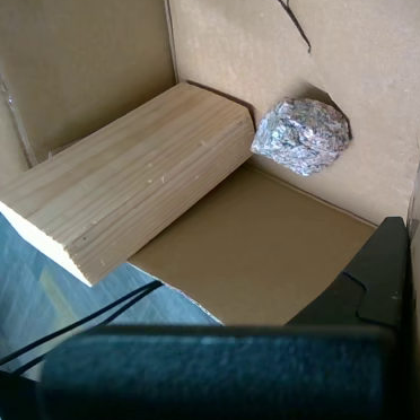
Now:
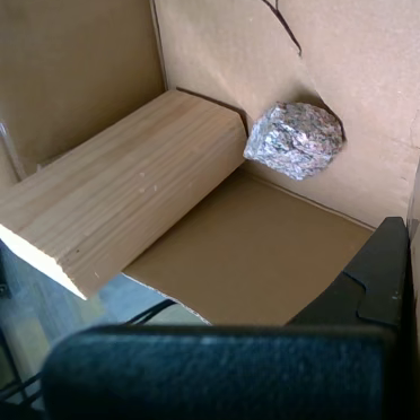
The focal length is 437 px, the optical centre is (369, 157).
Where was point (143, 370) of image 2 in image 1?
on the gripper
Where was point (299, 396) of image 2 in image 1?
on the gripper
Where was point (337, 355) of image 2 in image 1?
on the gripper
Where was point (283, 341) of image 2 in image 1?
on the gripper
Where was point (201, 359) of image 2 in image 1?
on the gripper
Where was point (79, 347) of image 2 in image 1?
on the gripper
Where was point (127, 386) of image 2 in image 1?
on the gripper
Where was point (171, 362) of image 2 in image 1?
on the gripper
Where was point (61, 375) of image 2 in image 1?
on the gripper
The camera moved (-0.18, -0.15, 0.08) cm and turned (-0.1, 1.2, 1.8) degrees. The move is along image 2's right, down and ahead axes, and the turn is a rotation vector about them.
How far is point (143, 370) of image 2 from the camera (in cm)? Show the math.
In image 1: it moves with the camera, so can't triangulate
Estimated depth ≈ 3.2 cm
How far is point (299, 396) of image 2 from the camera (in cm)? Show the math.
In image 1: it moves with the camera, so can't triangulate
Estimated depth ≈ 3.3 cm
